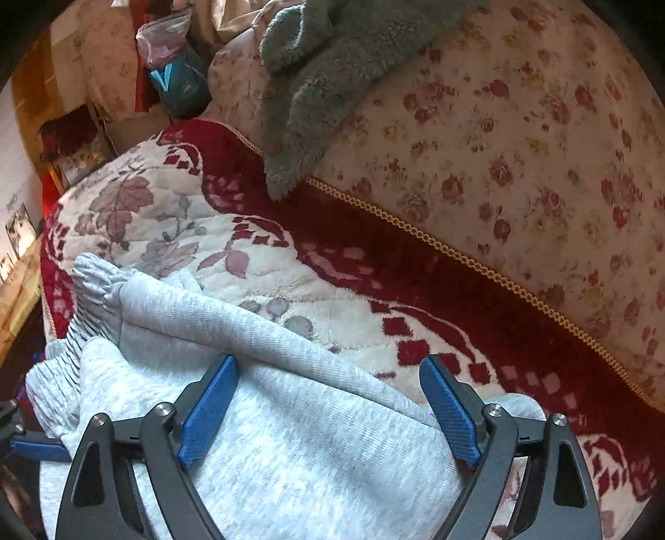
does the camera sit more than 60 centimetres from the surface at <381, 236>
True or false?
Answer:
False
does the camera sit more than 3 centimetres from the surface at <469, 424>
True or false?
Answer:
True
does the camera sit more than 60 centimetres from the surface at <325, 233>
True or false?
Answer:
False
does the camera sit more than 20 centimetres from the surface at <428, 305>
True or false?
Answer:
True
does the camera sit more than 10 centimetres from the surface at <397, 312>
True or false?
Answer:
True
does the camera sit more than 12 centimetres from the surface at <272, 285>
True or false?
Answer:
True
